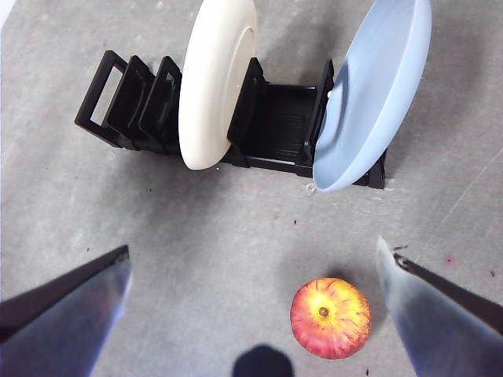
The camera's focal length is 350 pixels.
Would a sideways shift to the camera's right take the gripper toward or away from the apple at <331, 312>?
Answer: Toward.
If you had to point to where the blue plate at <397, 47> is, would you point right or left of centre?
Answer: Right.
